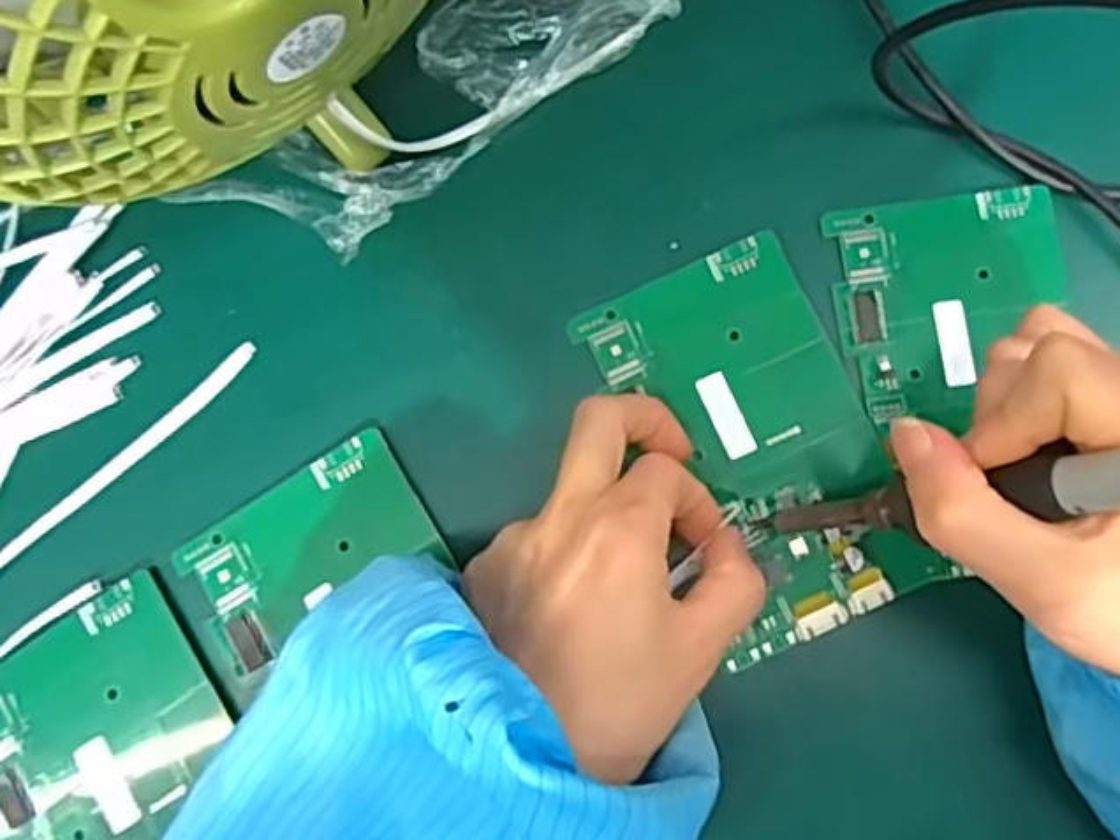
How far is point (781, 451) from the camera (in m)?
0.333
